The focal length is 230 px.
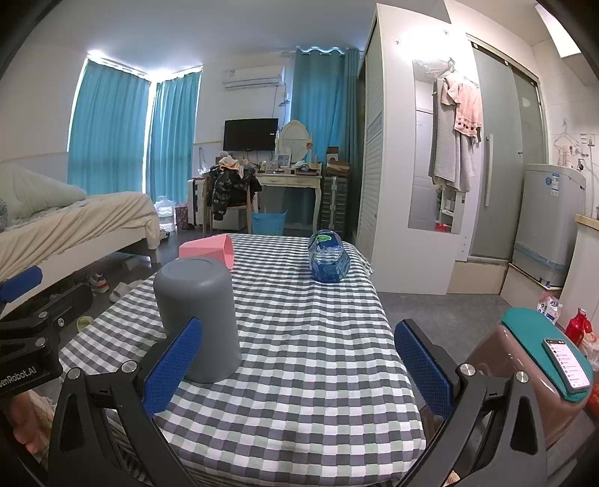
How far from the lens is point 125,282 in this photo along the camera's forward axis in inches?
49.49

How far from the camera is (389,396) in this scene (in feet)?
0.524

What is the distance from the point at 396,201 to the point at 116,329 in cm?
134.3

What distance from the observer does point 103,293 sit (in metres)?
1.076

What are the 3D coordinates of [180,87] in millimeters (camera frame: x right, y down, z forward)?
(-1880, -2589, 2592)

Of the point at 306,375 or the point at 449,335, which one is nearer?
the point at 306,375

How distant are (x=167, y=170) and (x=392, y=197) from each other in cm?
330.2

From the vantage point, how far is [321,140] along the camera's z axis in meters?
2.568

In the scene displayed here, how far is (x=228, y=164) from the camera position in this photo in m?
1.737

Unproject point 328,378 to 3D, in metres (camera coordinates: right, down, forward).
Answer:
(0.026, 0.117, 0.190)

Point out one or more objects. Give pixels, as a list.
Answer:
- blue water bottle [328,257]

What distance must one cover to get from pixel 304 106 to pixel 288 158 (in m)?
0.727

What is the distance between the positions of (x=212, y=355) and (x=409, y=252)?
1364 millimetres

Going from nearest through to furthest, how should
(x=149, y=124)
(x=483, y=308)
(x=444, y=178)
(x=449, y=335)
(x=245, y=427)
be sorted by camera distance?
(x=245, y=427), (x=449, y=335), (x=444, y=178), (x=483, y=308), (x=149, y=124)

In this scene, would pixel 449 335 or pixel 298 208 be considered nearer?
pixel 449 335

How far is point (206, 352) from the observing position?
6.47 inches

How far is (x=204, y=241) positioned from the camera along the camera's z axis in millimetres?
392

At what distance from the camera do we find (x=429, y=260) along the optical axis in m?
1.305
